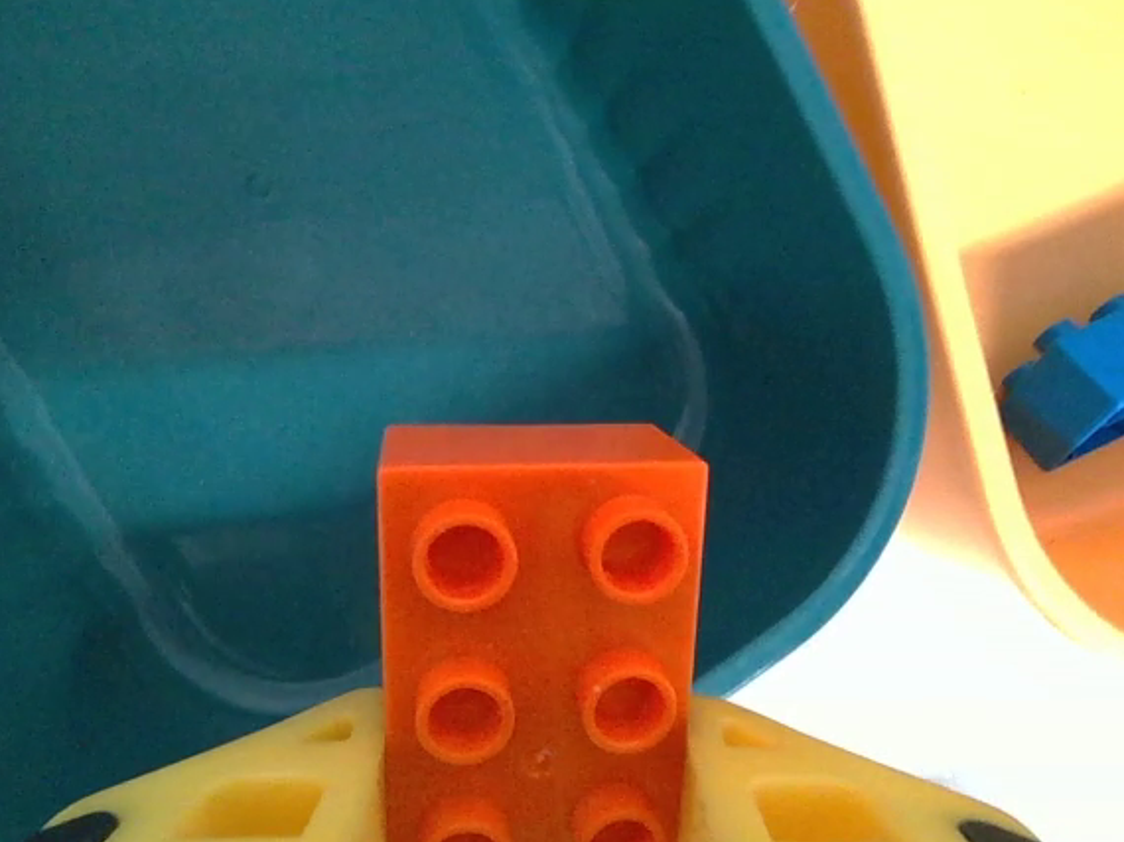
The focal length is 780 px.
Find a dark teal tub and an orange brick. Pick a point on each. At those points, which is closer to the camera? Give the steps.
Dark teal tub: at (243, 221), depth: about 16.5 cm
Orange brick: at (541, 547), depth: about 7.5 cm
Compare the depths: 7.5 < 16.5
Closer: orange brick
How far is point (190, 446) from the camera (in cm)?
16.5
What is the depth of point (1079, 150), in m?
0.19
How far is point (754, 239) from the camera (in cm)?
14.4
